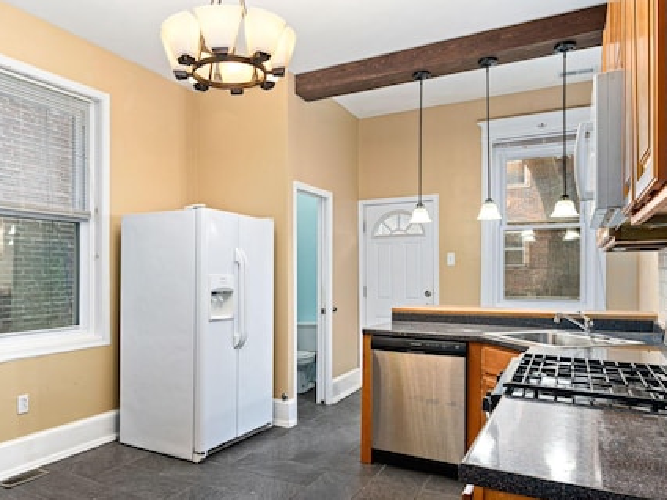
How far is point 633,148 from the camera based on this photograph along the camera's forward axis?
134cm

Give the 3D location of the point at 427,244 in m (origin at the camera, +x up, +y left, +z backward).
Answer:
(0.05, -0.94, -5.42)

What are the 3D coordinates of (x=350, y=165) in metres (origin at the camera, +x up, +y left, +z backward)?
(0.88, -0.16, -5.47)

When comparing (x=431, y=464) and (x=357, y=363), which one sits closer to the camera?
(x=431, y=464)

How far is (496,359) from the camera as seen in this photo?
2947 millimetres

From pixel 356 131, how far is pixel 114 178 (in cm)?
278

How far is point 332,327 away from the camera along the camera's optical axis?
16.2ft

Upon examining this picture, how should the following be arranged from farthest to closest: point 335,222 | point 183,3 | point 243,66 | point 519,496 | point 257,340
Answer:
point 335,222, point 257,340, point 183,3, point 243,66, point 519,496

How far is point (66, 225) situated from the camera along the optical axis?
3554 mm

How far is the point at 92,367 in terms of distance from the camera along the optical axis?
355 centimetres

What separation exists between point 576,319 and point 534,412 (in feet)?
6.71

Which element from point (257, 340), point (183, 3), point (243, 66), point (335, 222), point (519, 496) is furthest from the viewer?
point (335, 222)

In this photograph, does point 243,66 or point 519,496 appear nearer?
point 519,496

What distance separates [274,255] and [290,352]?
2.62 feet

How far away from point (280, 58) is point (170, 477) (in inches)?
96.8

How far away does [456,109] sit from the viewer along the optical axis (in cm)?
531

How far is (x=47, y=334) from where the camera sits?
11.1ft

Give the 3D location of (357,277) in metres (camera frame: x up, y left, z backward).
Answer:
(-0.30, -0.25, -5.62)

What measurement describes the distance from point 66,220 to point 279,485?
7.48ft

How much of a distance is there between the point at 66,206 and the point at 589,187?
10.4ft

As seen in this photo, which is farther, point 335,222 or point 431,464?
point 335,222

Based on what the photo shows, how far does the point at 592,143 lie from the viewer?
169 centimetres

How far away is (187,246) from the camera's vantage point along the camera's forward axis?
340 centimetres
